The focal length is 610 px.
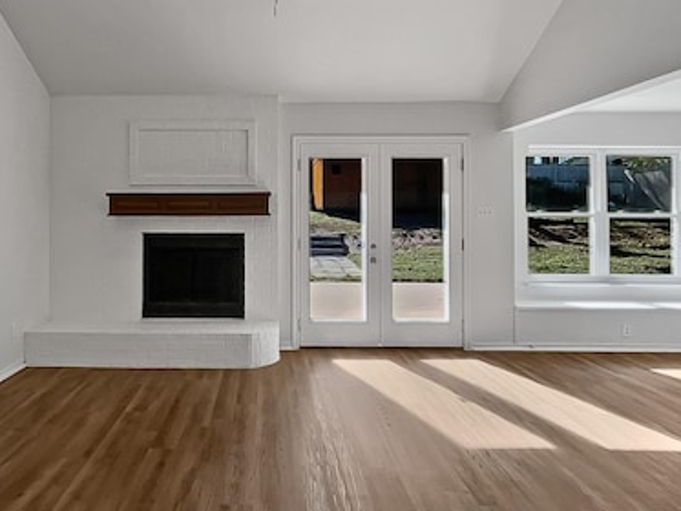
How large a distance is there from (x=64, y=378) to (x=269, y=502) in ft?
9.03

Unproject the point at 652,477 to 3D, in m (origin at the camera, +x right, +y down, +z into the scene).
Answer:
(1.55, 1.11, 3.48)

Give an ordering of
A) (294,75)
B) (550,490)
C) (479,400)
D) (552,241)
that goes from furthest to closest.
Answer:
(552,241)
(294,75)
(479,400)
(550,490)

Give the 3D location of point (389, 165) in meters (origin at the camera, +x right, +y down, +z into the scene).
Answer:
(0.47, -0.92, 6.24)

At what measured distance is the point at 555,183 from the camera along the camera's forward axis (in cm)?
710

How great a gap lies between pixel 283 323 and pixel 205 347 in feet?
3.31

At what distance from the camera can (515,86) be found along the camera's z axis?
231 inches

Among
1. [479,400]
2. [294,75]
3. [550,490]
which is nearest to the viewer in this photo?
[550,490]

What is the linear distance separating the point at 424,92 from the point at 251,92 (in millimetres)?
1688

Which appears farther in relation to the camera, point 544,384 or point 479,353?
point 479,353

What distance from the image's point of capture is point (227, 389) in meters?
4.74

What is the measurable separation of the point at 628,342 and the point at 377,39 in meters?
3.86

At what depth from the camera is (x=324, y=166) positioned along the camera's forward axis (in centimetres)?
619

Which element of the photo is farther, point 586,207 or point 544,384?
point 586,207

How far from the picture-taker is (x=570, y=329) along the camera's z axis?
646 cm

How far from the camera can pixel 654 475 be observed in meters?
3.51

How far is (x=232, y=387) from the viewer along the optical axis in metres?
4.79

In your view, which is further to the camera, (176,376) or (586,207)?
(586,207)

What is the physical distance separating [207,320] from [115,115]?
219 cm

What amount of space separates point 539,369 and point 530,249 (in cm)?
183

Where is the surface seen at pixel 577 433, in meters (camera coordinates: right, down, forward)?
(1.41, 1.06, 4.09)

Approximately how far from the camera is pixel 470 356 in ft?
19.9

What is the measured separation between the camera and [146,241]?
19.2ft
